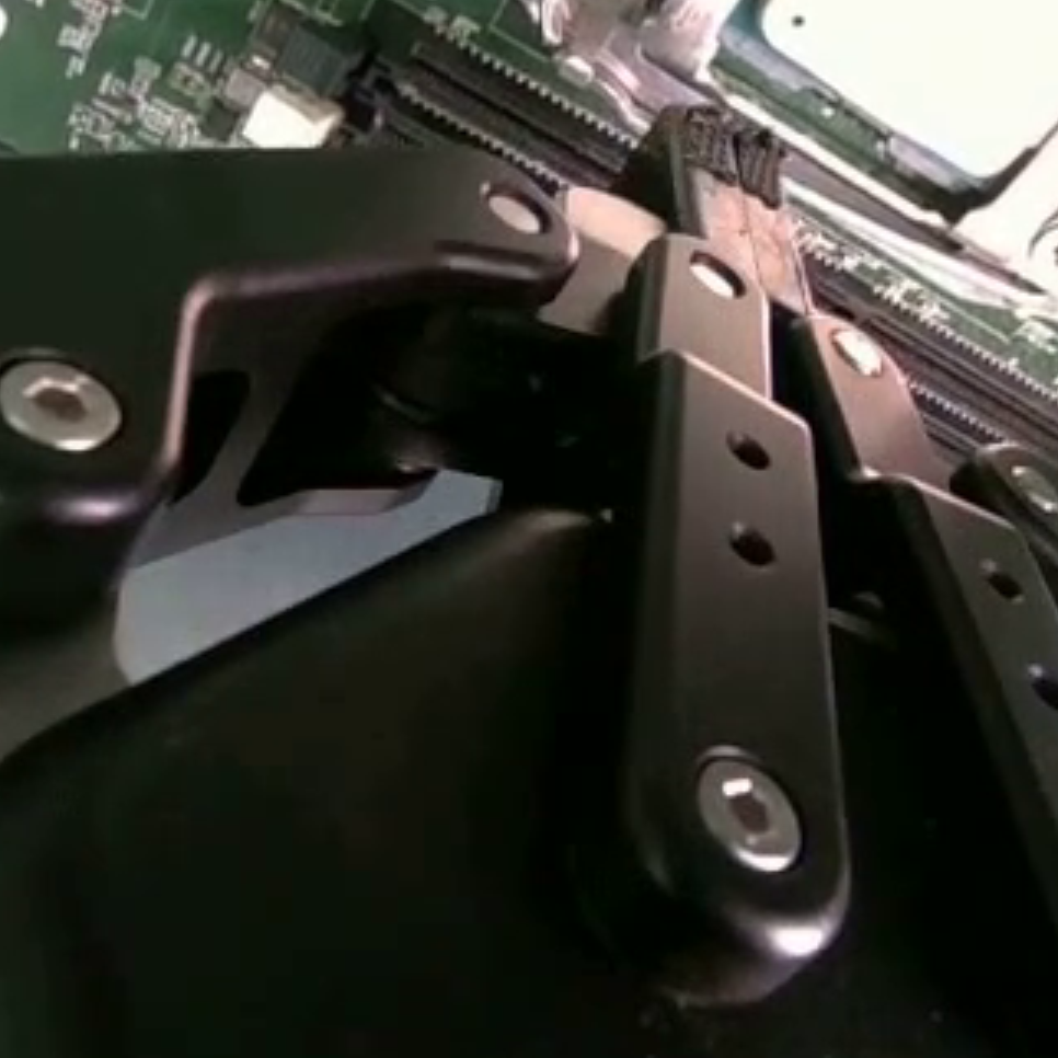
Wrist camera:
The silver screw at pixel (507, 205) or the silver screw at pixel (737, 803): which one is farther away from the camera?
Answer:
The silver screw at pixel (507, 205)
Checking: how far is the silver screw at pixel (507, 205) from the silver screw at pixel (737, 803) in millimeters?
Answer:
67 mm
